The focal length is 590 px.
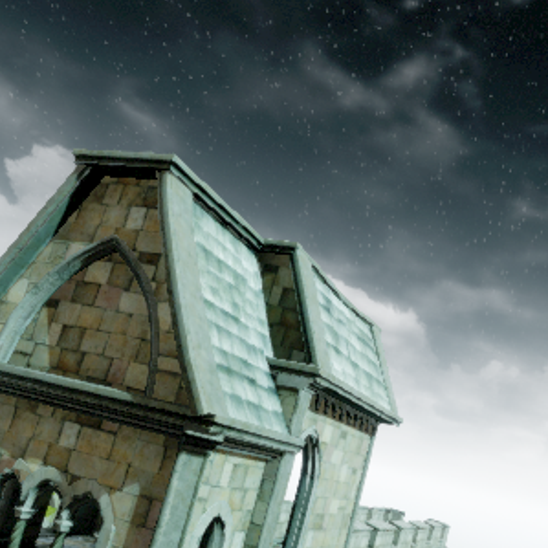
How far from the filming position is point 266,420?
1162cm

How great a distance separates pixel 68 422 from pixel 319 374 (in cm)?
493

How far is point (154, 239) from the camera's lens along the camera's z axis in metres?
11.9

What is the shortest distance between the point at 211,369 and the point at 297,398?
283cm

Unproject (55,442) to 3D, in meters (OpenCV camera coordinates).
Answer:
(-4.04, 3.28, 11.57)

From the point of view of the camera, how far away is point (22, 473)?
11.6m

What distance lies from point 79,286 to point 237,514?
555 cm

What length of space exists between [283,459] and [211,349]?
318cm

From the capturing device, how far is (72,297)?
12716 millimetres

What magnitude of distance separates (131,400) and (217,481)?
215cm

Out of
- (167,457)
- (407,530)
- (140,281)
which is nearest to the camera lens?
(167,457)

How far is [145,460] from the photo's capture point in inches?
414

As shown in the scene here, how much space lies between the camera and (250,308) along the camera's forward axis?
13.4 meters

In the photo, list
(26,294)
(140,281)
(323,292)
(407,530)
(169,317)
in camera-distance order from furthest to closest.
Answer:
(407,530)
(323,292)
(26,294)
(140,281)
(169,317)

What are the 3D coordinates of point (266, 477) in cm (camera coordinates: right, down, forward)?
(-15, 436, 1214)

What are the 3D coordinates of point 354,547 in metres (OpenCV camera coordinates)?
(2.53, 8.80, 17.55)

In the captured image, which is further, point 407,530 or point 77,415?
point 407,530

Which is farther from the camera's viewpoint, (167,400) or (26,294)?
(26,294)

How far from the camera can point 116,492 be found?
1055cm

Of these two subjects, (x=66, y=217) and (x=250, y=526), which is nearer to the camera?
(x=250, y=526)

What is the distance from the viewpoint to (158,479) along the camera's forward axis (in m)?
10.3

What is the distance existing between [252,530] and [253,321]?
14.8ft

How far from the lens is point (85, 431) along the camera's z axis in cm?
1136
